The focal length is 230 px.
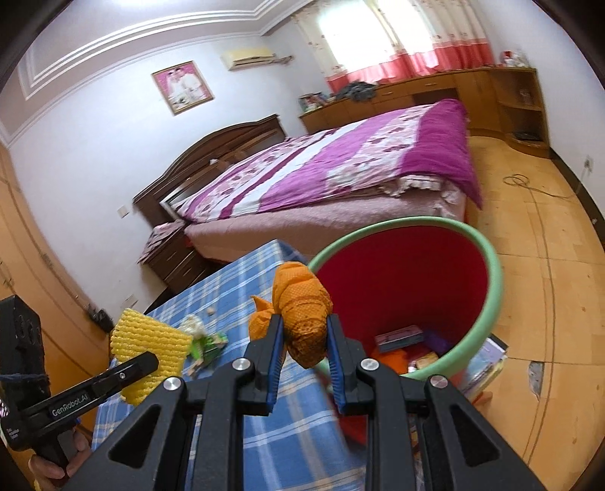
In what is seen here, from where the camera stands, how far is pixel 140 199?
1.69m

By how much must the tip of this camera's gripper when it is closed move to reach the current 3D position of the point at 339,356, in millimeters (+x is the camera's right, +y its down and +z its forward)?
(13, -1, -47)

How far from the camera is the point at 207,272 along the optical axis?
6.232 feet

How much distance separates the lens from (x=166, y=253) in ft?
5.38

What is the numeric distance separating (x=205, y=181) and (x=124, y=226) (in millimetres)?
913

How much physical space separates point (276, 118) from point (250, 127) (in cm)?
49.0

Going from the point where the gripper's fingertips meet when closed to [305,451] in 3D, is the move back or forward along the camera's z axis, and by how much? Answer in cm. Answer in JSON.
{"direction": "forward", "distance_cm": 3.3}

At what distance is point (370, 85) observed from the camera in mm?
2294

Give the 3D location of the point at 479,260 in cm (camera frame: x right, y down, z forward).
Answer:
(19.7, -0.3, 20.5)

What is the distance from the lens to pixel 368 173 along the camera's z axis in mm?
664

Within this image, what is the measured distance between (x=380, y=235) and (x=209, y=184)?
2179mm

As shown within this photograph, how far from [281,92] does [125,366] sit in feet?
12.20

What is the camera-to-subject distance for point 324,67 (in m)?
2.44

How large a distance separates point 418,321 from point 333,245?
237 mm

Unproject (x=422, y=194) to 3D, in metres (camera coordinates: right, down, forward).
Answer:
(0.317, -0.181, 0.543)

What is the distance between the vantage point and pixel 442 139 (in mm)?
631

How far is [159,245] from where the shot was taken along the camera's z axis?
1.61 metres

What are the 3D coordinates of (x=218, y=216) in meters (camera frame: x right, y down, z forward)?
(-0.564, -0.306, 1.447)

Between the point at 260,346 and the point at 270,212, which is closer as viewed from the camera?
the point at 260,346

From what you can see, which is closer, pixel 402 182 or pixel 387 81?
pixel 402 182

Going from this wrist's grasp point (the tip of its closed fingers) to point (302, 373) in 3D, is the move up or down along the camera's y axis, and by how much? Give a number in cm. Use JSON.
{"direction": "down", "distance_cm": 8.6}

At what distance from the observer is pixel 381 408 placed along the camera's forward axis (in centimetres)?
5.5

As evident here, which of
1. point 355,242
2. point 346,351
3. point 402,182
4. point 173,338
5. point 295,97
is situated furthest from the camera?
point 295,97

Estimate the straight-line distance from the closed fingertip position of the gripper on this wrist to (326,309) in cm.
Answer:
2.1

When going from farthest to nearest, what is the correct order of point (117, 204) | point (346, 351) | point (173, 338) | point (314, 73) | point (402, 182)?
point (314, 73) → point (117, 204) → point (402, 182) → point (173, 338) → point (346, 351)

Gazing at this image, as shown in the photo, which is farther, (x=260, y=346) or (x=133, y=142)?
(x=133, y=142)

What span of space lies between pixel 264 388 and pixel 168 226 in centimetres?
204.3
